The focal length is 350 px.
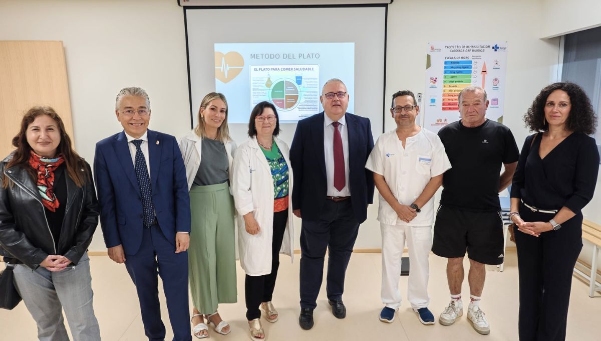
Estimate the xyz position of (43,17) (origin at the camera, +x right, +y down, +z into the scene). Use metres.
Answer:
(-2.68, -1.60, 3.65)

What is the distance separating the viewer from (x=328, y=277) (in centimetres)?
283

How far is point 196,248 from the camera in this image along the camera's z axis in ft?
7.93

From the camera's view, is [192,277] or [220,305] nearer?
[192,277]

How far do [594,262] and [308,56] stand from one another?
3252 mm

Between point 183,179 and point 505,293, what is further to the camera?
point 505,293

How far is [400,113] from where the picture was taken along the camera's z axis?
2.44 metres

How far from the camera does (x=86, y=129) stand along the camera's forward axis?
153 inches

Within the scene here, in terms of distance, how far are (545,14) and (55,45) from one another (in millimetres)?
5165

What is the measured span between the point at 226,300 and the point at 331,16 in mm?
2936

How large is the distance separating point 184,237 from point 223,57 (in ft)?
7.52

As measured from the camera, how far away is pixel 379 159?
2549 millimetres

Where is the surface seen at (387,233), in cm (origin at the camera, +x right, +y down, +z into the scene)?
(66, 48, 264)

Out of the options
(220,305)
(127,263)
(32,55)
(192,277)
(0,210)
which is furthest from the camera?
(32,55)

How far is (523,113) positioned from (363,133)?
2461mm

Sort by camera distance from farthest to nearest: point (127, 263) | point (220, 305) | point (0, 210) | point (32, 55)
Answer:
1. point (32, 55)
2. point (220, 305)
3. point (127, 263)
4. point (0, 210)

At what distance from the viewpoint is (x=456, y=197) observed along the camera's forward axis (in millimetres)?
2523

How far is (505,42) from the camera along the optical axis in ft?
12.5

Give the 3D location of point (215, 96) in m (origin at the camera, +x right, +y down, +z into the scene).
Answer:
(-0.56, -0.49, 2.32)

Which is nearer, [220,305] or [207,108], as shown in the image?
[207,108]

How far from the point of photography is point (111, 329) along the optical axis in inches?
104

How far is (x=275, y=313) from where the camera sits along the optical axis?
277 cm

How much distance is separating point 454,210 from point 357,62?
1.98 metres
